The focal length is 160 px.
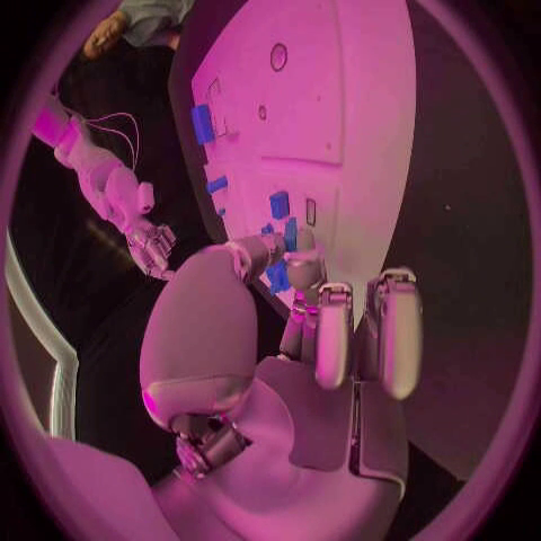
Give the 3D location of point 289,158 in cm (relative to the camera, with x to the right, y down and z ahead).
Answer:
(1.6, -9.2, 14.0)

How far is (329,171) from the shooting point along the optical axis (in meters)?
0.115

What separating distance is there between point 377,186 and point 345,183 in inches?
1.03

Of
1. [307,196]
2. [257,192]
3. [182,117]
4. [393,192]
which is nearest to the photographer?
[393,192]

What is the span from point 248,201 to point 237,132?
89 millimetres

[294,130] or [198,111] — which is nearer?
[294,130]

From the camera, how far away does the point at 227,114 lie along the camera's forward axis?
0.157 metres

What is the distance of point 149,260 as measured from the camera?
302 millimetres

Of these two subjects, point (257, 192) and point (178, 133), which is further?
point (178, 133)

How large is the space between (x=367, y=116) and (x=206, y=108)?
0.866ft

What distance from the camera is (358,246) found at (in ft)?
0.415

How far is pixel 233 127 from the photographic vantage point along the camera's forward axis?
6.67 inches

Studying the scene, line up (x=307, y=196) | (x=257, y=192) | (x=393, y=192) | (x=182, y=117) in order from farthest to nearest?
(x=182, y=117), (x=257, y=192), (x=307, y=196), (x=393, y=192)

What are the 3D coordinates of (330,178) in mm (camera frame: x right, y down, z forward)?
(49, -64, 117)

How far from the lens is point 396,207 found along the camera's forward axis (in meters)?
0.087

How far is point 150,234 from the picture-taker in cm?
29.0

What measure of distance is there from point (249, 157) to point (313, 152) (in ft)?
0.359

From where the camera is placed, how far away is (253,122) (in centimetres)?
14.9

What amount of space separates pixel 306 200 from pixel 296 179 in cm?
1.9

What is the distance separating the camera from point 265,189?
0.626ft

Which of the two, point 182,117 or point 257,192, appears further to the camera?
point 182,117

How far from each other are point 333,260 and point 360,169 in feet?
0.270

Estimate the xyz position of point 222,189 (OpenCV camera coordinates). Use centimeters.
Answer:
(-10.4, -13.5, 29.1)
